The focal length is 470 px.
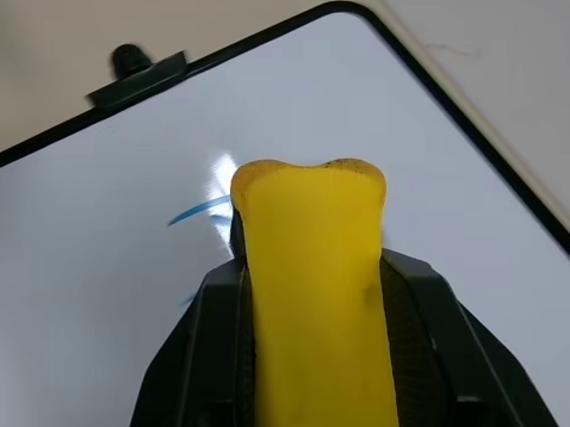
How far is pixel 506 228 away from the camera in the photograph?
0.401 ft

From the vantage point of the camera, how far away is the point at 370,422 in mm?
85

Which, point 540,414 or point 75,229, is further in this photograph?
point 75,229

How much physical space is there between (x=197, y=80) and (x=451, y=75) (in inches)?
3.04

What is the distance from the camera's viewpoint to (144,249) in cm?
12.1

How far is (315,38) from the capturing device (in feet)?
0.481

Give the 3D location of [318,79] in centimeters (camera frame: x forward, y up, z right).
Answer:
(14.0, 3.9, 1.0)

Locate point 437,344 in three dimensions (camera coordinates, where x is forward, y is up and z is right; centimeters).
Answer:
(6.8, -1.9, 2.2)

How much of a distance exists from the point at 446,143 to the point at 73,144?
10.4cm

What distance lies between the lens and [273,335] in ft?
0.284

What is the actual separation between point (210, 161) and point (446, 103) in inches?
2.79

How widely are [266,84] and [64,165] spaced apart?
2.43 inches

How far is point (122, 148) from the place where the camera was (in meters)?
0.131

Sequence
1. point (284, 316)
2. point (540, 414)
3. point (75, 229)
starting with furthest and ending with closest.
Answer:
1. point (75, 229)
2. point (284, 316)
3. point (540, 414)

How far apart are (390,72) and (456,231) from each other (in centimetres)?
5.3

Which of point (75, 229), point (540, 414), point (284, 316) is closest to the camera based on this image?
point (540, 414)

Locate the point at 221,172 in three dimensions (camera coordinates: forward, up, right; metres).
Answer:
(0.129, 0.011, -0.017)

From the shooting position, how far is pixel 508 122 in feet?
0.464

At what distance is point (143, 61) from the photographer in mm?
144

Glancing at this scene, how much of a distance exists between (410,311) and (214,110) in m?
0.085

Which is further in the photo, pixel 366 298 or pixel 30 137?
pixel 30 137

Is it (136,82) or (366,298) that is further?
(136,82)

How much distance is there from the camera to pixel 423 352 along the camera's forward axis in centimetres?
7.0
